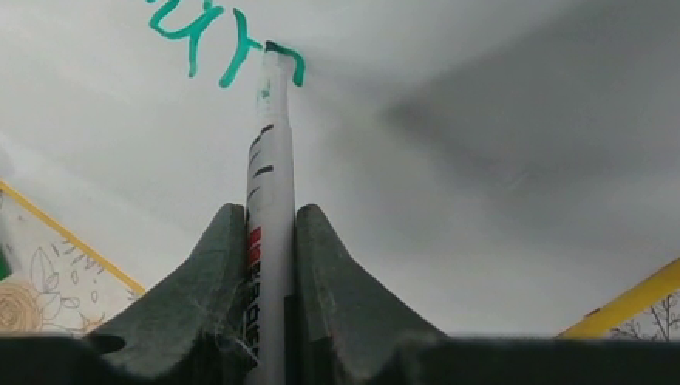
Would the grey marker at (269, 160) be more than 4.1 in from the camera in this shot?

yes

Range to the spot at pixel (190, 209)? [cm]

26 cm

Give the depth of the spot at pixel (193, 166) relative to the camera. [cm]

24 cm

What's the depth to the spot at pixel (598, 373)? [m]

0.04 m

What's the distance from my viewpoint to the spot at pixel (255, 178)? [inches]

6 in

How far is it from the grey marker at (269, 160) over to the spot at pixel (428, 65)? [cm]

5 cm

